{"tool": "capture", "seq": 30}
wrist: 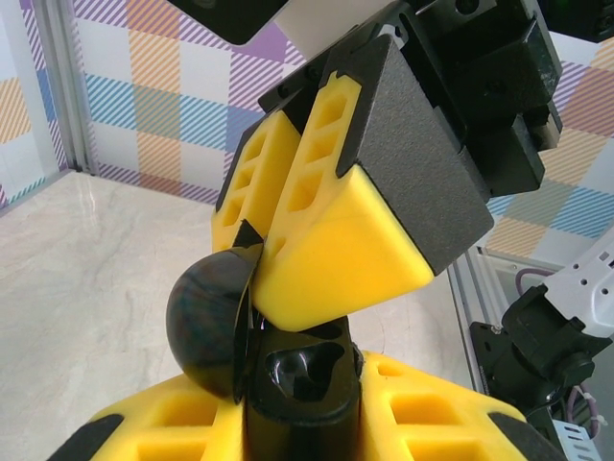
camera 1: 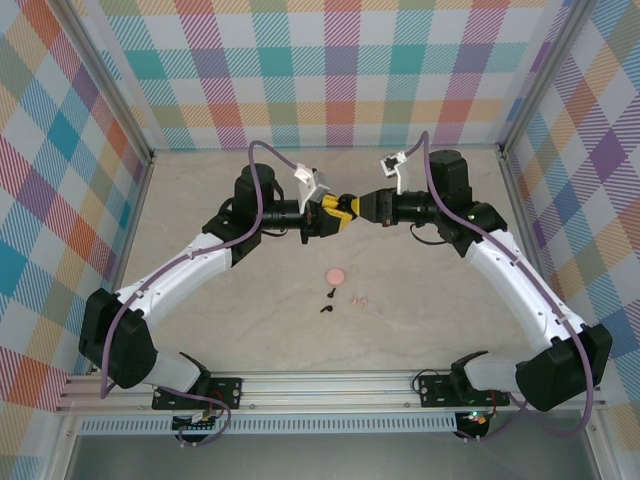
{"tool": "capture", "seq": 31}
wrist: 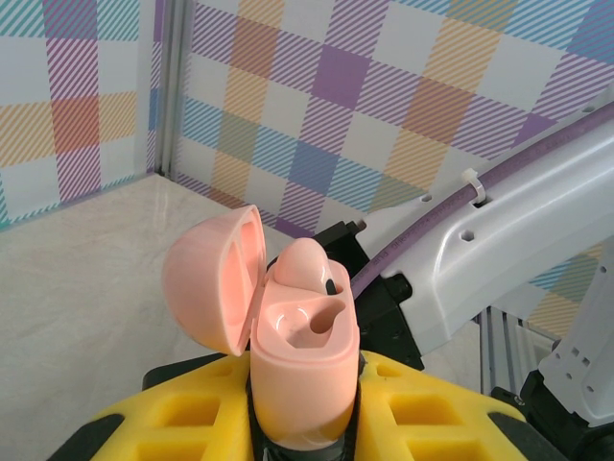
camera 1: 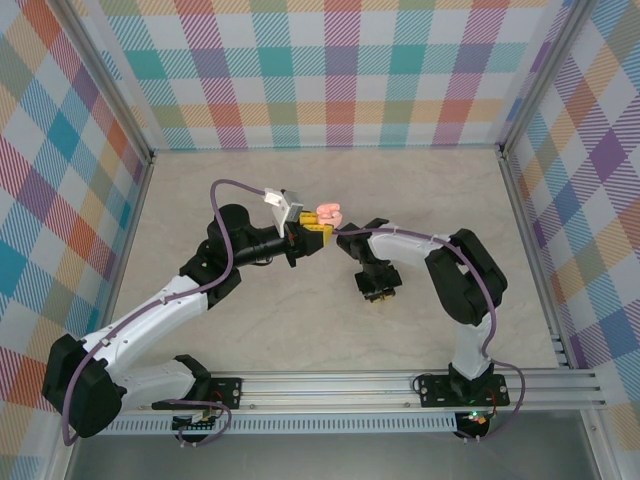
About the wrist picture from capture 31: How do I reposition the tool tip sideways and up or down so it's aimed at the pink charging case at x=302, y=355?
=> left by 0.1 centimetres, up by 2.4 centimetres
